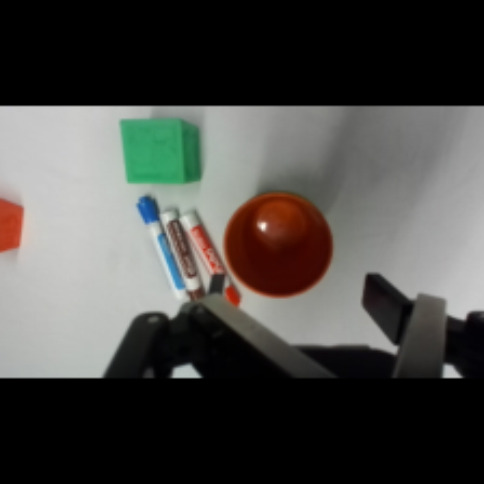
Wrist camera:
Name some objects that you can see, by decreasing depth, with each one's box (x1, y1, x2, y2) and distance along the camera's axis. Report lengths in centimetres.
red block: [0, 199, 24, 253]; 30.9 cm
brown marker: [160, 210, 205, 300]; 29.2 cm
blue marker: [138, 197, 188, 300]; 28.4 cm
red marker: [179, 212, 240, 307]; 28.3 cm
orange bowl: [225, 192, 333, 298]; 28.3 cm
green block: [121, 119, 201, 184]; 23.0 cm

